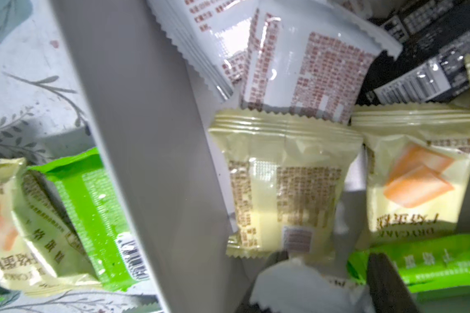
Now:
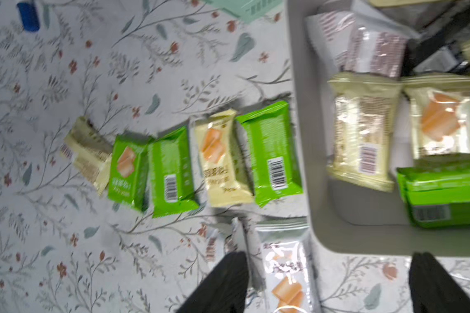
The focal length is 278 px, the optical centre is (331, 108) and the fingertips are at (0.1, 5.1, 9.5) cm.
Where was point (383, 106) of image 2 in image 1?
[326, 180]
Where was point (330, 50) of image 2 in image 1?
[207, 49]
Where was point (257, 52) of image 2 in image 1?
[45, 28]
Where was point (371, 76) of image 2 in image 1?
[301, 120]
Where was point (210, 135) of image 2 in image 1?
out of view
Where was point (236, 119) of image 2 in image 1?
[32, 171]
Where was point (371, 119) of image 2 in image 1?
[303, 194]
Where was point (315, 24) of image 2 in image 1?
out of view
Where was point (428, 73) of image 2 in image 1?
[398, 104]
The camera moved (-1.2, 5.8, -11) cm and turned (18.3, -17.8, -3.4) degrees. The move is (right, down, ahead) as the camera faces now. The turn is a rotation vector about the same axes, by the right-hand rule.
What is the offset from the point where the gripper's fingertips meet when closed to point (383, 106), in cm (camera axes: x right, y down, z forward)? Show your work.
Same point in image 1: (326, 180)
Lens distortion: small
With the camera's turn undone = (326, 180) rotated by (-18.3, 17.8, 3.4) degrees = (413, 297)
Disparity in y = 297 - 106 = 191 px
Pixels from centre = 297 - 108 = 189 px
Depth = (focal length * move down - pixels from centre * move ahead) / disparity = (278 * 5.8 - 189 * (-11)) / 191 = (1612.4 - (-2079)) / 191 = 3691.4 / 191 = 19.3 cm
Right of the camera = (x - centre x) * depth / focal length = (383 - 331) * 19.3 / 278 = 3.6 cm
Down from the camera = (y - centre y) * depth / focal length = (106 - 108) * 19.3 / 278 = -0.1 cm
From the fingertips = (right, down, depth) - fingertips = (3.6, -0.1, 19.3) - (0.1, 5.1, 9.5) = (3.5, -5.2, 9.8) cm
Would the fingertips close on that exact spot? no
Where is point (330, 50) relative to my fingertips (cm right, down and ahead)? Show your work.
Same point in image 1: (207, 49)
Lens distortion: small
With the camera's turn undone = (207, 49) rotated by (-18.3, 17.8, 3.4) degrees = (303, 136)
Disparity in y = 136 - 50 = 86 px
Pixels from centre = 136 - 108 = 28 px
Depth = (focal length * move down - pixels from centre * move ahead) / disparity = (278 * 5.8 - 28 * (-11)) / 86 = (1612.4 - (-308)) / 86 = 1920.4 / 86 = 22.3 cm
Right of the camera: about -0.1 cm
Down from the camera: about -4.3 cm
From the fingertips = (right, down, depth) - fingertips = (-0.1, -4.3, 22.3) - (0.1, 5.1, 9.5) = (-0.2, -9.4, 12.8) cm
Would the fingertips close on that exact spot? no
